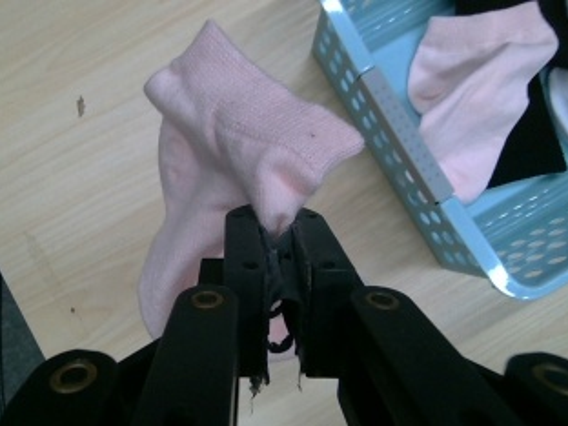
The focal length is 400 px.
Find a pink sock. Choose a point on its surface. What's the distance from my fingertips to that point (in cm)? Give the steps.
Where the fingertips would meet: at (272, 241), depth ~ 11.2 cm
Pink sock: at (486, 50), depth ~ 26.3 cm
Forward = object depth - fingertip depth = 26.3 - 11.2 = 15.1 cm
Right of the fingertips ~ 15.9 cm
Down from the fingertips ~ -11.9 cm
Distance = sqrt(forward**2 + right**2 + down**2) = sqrt(15.1**2 + 15.9**2 + (-11.9)**2) = 24.9 cm
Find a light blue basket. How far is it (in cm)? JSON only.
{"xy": [537, 232], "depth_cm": 25.9}
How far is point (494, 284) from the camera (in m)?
0.20
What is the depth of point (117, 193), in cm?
29.1
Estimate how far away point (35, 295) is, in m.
0.29
